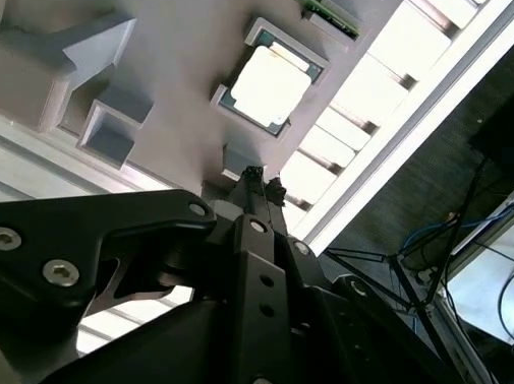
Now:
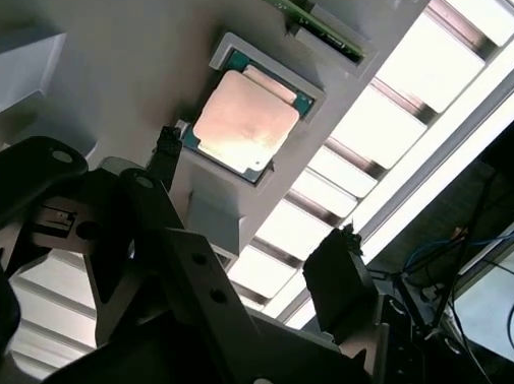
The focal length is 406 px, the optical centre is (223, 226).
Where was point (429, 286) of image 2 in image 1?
[424, 270]
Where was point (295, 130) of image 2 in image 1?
[308, 92]
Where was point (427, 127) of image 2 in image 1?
[408, 92]
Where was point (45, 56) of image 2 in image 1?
[120, 37]
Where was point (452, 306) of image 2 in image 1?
[445, 286]
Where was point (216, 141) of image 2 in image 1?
[247, 101]
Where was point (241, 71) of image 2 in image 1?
[268, 46]
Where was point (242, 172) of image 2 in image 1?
[267, 126]
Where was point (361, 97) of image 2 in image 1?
[358, 66]
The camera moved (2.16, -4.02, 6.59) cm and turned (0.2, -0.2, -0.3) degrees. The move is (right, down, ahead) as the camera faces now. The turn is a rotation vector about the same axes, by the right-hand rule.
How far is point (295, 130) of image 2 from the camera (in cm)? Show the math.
Same point in image 1: (308, 92)
Lens distortion: small
Without the rotation = (308, 92) rotated by (-0.2, 0.2, 0.3) degrees = (310, 94)
Disparity in y = 94 - 130 = -36 px
Pixels from centre = 94 - 226 = -132 px
Depth = (focal length · move down - pixels from centre · move ahead) / disparity = (406 · (-4.02) - (-132) · 6.59) / (-36) = (-1632.12 - (-869.88)) / (-36) = -762.24 / (-36) = 21.2 cm
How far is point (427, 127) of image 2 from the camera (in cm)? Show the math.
Same point in image 1: (408, 92)
Lens distortion: small
Without the rotation = (408, 92) rotated by (-0.2, 0.2, 0.3) degrees = (410, 94)
Disparity in y = 94 - 127 = -33 px
Pixels from centre = 94 - 226 = -132 px
Depth = (focal length · move down - pixels from centre · move ahead) / disparity = (406 · (-4.02) - (-132) · 6.59) / (-33) = (-1632.12 - (-869.88)) / (-33) = -762.24 / (-33) = 23.1 cm
